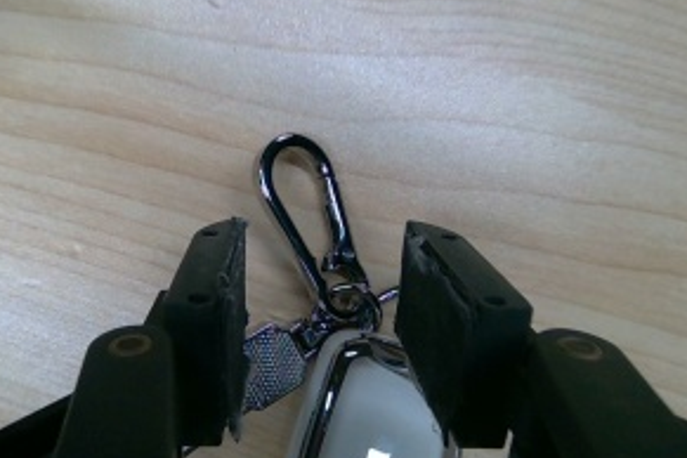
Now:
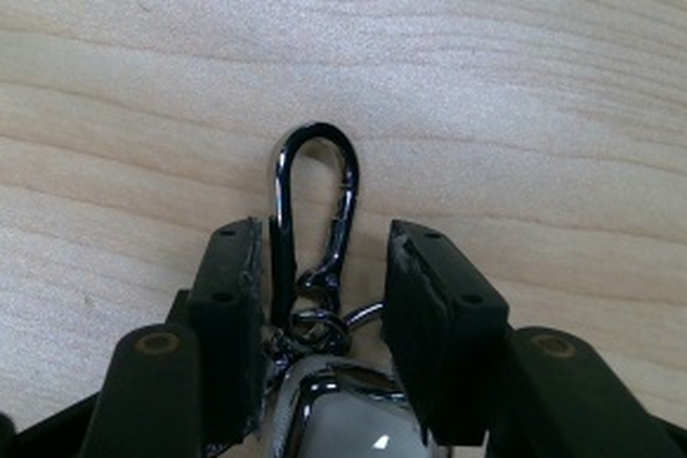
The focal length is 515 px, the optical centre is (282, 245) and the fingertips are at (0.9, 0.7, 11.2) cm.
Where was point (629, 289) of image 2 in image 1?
[635, 259]
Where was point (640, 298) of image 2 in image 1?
[645, 268]
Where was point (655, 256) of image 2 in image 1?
[659, 230]
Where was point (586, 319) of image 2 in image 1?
[596, 286]
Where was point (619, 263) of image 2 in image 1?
[626, 236]
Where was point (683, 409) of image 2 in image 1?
[686, 372]
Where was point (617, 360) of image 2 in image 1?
[623, 325]
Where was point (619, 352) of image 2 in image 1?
[625, 318]
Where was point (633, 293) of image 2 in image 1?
[639, 264]
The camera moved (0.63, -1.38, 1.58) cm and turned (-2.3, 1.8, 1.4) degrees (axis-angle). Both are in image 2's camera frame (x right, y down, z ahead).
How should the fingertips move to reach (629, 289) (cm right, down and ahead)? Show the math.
Same point in image 1: (635, 259)
Lens distortion: small
With the camera's turn undone = (635, 259) rotated by (2.3, -1.8, -1.4) degrees = (612, 230)
Disparity in y = 230 - 289 = -59 px
Pixels from centre = 230 - 245 = -15 px
Depth = (focal length · move down - pixels from centre · move ahead) / disparity = (515 · (-1.38) - (-15) · 1.58) / (-59) = (-710.7 - (-23.7)) / (-59) = -687 / (-59) = 11.6 cm
Right of the camera = (x - centre x) · depth / focal length = (629 - 282) · 11.6 / 515 = 7.8 cm
Down from the camera = (y - centre y) · depth / focal length = (289 - 245) · 11.6 / 515 = 1.0 cm
From the fingertips = (right, down, depth) - fingertips = (7.8, 1.0, 11.6) - (0.9, 0.7, 11.2) = (6.9, 0.3, 0.4) cm
Between the fingers? no
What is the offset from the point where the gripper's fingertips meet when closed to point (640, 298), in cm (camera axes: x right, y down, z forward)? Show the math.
Same point in image 1: (645, 268)
Lens distortion: small
With the camera's turn undone = (645, 268) rotated by (2.3, -1.8, -1.4) degrees = (621, 239)
Disparity in y = 239 - 298 = -59 px
Pixels from centre = 239 - 245 = -6 px
Depth = (focal length · move down - pixels from centre · move ahead) / disparity = (515 · (-1.38) - (-6) · 1.58) / (-59) = (-710.7 - (-9.48)) / (-59) = -701.22 / (-59) = 11.9 cm
Right of the camera = (x - centre x) · depth / focal length = (640 - 282) · 11.9 / 515 = 8.3 cm
Down from the camera = (y - centre y) · depth / focal length = (298 - 245) · 11.9 / 515 = 1.2 cm
From the fingertips = (right, down, depth) - fingertips = (8.3, 1.2, 11.9) - (0.9, 0.7, 11.2) = (7.4, 0.5, 0.7) cm
Between the fingers? no
